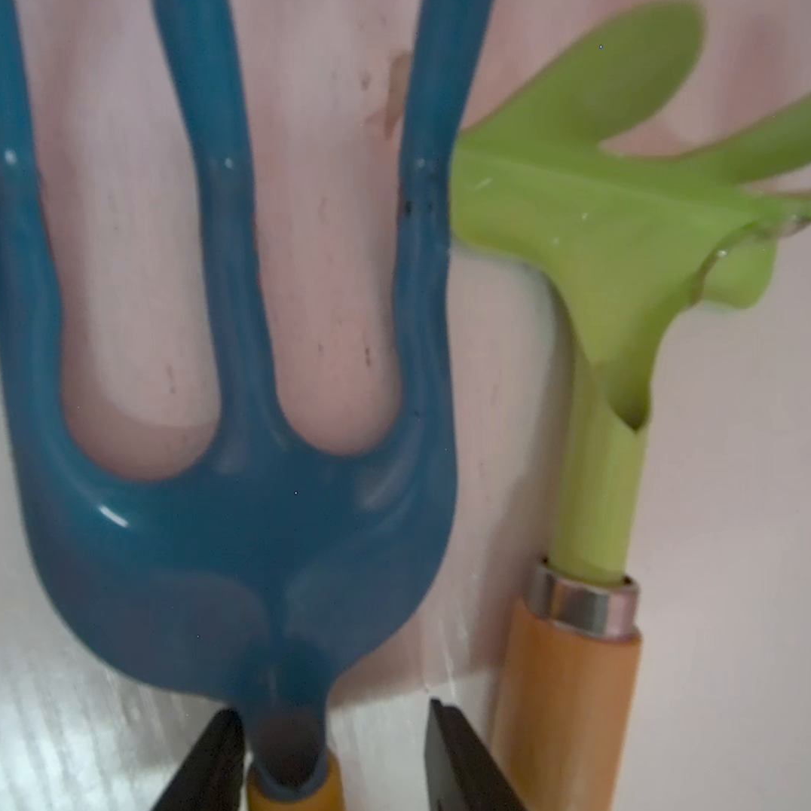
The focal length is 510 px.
Question: Pushing the green rake located at (x=612, y=231) away from the blue hand rake located at (x=238, y=534): right or left, camera view?
Answer: right

Question: A guess about which side of the green rake located at (x=612, y=231) the blue hand rake located at (x=238, y=534) is on turned out incorrect. Which side was guessed, right or left?
Answer: right

